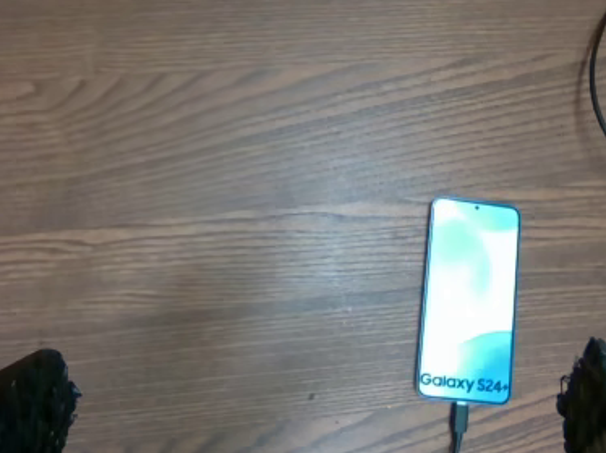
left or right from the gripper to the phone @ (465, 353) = right
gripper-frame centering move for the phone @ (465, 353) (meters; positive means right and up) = [0.108, -0.221]
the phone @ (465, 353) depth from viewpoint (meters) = 0.413
